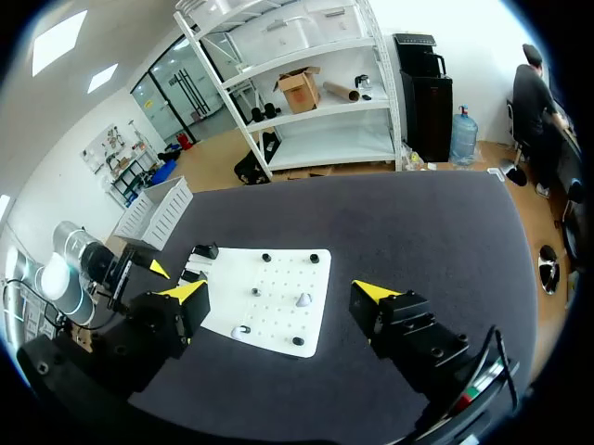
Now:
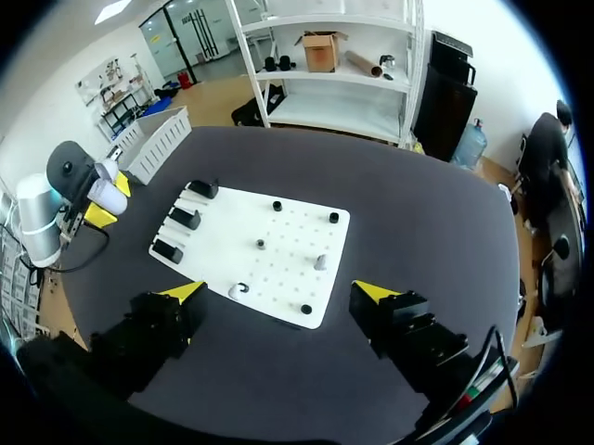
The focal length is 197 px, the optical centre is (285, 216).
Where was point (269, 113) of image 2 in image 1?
[268, 162]
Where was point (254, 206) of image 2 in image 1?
[248, 260]
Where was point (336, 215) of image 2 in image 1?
[316, 256]
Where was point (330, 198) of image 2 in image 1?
[313, 240]
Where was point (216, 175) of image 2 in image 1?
[214, 238]
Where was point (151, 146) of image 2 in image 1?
[159, 217]
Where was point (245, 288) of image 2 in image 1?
[246, 330]
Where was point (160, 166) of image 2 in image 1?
[170, 233]
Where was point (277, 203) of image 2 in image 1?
[266, 255]
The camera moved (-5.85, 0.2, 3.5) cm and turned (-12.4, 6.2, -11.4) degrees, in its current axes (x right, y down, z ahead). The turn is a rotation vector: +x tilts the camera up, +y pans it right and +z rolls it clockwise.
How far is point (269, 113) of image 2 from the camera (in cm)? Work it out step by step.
Same point in image 1: (268, 162)
Lens distortion: too large to triangulate
Depth by eye ≈ 156.1 cm
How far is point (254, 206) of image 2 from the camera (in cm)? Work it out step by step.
Same point in image 1: (248, 260)
Lens distortion: small
Corrected for the turn = (248, 260) rotated by (12.4, -6.2, 11.4) degrees = (223, 207)
Parallax in x = 223 - 254 = -31 px
Pixels from centre = 223 - 285 = -62 px
Depth = (focal length · move right - pixels from centre · move ahead) / parallax = (197 · (-5.85) - (-62) · 3.5) / (-31) = (-1152.45 - (-217)) / (-31) = -935.45 / (-31) = 30.2 cm
